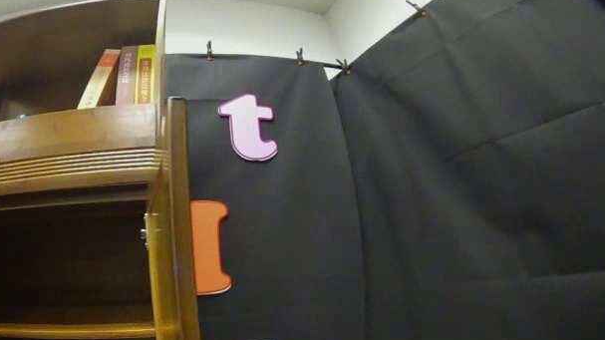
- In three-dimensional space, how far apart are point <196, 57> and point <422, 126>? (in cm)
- Best guess: 95.1 cm.
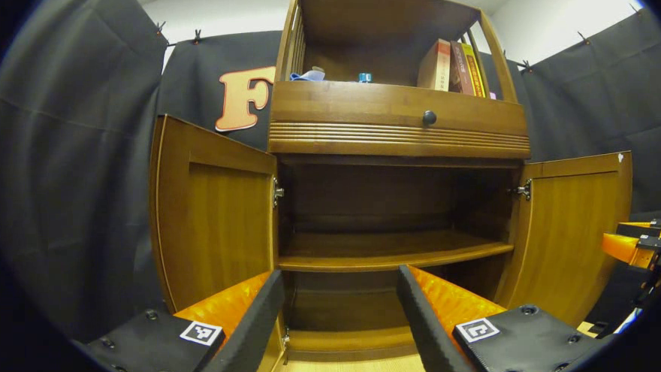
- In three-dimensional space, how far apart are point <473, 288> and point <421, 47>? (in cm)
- Best guess: 101.6 cm.
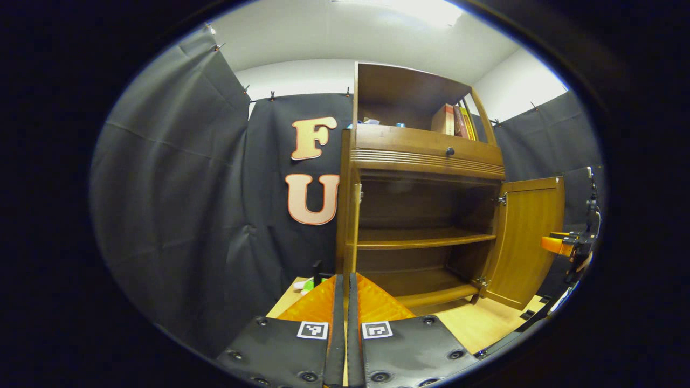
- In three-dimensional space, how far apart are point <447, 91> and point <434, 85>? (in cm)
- Best guess: 8.6 cm.
